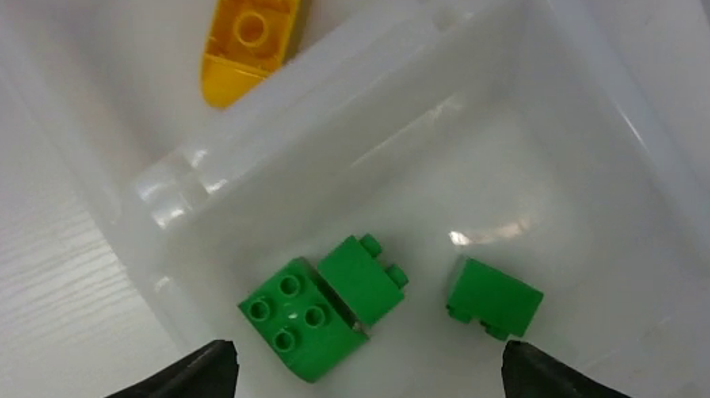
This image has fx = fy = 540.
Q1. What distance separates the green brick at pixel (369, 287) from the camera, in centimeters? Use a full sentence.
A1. The depth of the green brick at pixel (369, 287) is 20.5 cm.

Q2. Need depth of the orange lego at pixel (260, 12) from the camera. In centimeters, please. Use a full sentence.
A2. The camera sees the orange lego at pixel (260, 12) at a depth of 21.3 cm.

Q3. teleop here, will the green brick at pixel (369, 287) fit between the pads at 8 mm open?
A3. No.

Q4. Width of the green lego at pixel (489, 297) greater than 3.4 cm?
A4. No.

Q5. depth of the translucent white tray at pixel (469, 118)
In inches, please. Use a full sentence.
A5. The translucent white tray at pixel (469, 118) lies at roughly 8.8 in from the camera.

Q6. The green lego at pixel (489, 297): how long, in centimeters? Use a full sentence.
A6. The true length of the green lego at pixel (489, 297), not its pixel size, is 3.3 cm.

